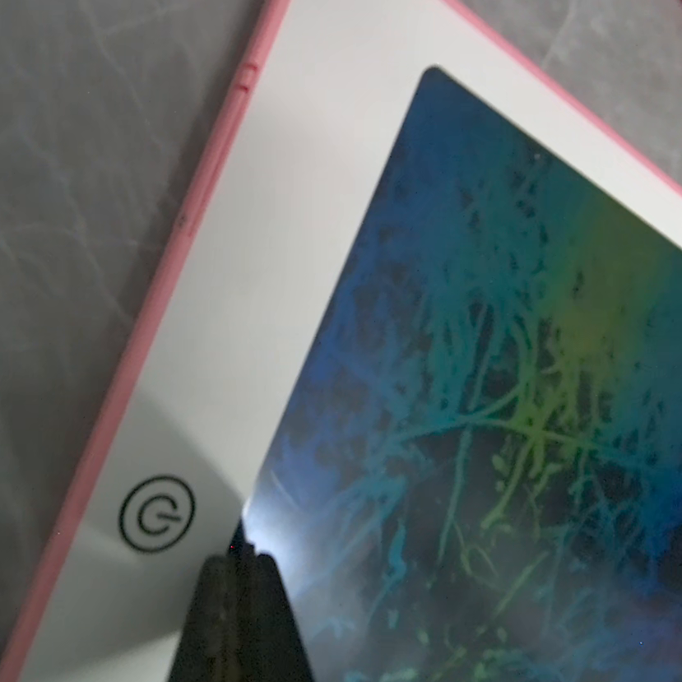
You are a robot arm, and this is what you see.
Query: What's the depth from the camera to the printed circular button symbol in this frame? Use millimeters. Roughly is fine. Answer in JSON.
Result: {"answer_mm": 88}
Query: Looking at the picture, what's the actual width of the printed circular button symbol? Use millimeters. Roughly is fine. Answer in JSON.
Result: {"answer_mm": 12}
